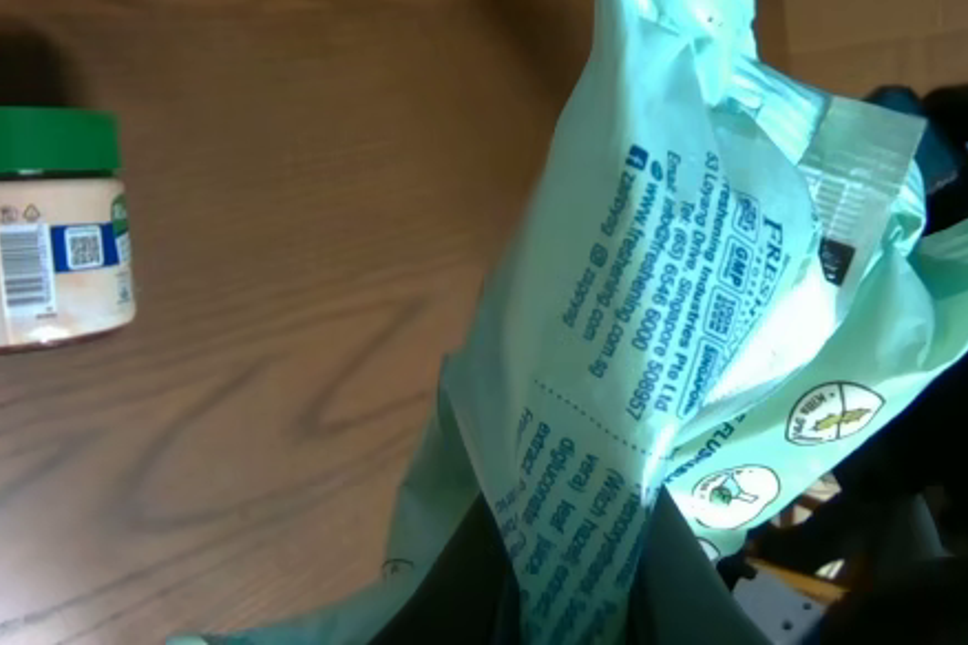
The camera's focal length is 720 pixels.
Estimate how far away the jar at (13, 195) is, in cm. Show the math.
True size ≈ 8.2 cm
Edge pixels: (7, 107), (24, 347)
Size in pixels = sqrt((24 - 7)^2 + (347 - 107)^2) = 241 px
Depth = focal length * true size / size in pixels = 720 * 8.2 / 241 = 24.5 cm
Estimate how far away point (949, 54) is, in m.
0.775
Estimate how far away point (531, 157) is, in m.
0.535
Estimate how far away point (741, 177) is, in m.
0.081
